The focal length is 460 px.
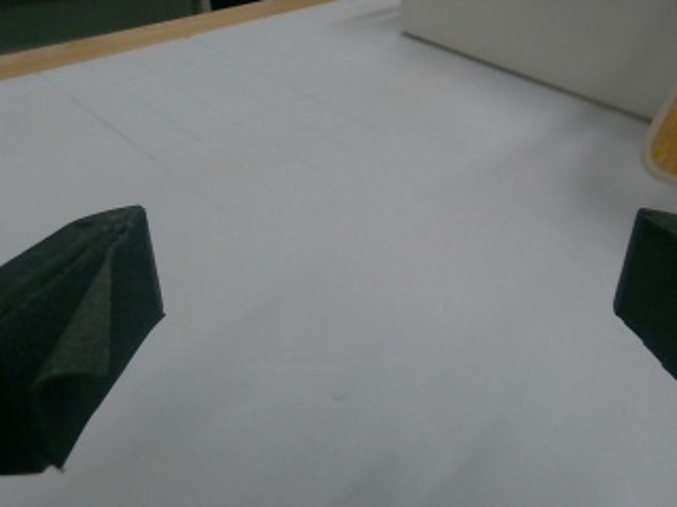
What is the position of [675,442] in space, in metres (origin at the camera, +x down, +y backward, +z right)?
(0.066, -0.154, 0.118)

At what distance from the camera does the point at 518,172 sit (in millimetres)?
272

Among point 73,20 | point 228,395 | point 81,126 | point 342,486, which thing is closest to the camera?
point 342,486

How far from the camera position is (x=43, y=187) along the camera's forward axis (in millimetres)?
245

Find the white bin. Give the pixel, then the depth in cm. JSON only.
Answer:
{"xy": [552, 39], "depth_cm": 33.3}

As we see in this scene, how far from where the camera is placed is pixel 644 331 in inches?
3.28

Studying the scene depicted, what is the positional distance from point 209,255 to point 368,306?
0.077 meters

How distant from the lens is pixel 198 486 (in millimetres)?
142

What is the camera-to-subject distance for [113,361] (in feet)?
0.247

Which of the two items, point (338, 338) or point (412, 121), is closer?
point (338, 338)

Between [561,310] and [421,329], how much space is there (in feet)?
0.212

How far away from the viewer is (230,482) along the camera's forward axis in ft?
0.468

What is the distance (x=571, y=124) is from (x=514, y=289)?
0.182 m

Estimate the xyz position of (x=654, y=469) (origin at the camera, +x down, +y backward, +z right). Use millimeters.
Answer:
(72, -147, 106)

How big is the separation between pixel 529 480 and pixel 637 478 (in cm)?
3.7

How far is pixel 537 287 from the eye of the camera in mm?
205

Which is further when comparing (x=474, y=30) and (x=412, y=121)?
(x=474, y=30)

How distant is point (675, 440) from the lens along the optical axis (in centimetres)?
15.4
